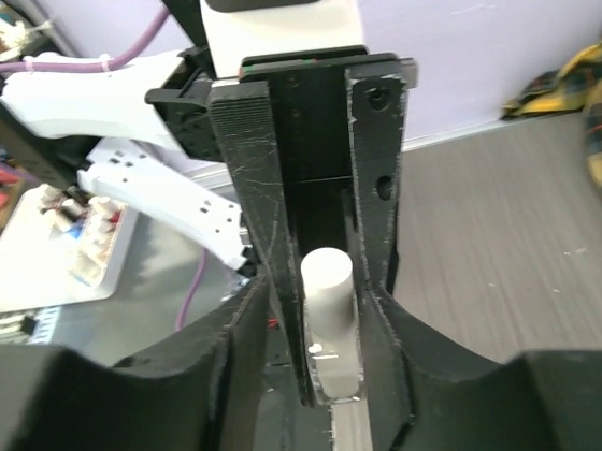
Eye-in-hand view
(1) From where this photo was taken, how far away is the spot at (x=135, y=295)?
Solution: Approx. 27.1 inches.
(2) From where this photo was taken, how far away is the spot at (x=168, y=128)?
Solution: Approx. 11.9 inches.
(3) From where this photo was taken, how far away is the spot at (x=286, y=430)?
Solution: Approx. 19.2 inches.
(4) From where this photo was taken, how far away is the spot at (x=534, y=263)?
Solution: Approx. 20.1 inches.
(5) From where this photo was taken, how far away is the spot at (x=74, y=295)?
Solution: Approx. 27.5 inches.
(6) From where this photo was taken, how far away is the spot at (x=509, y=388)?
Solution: Approx. 1.7 inches.
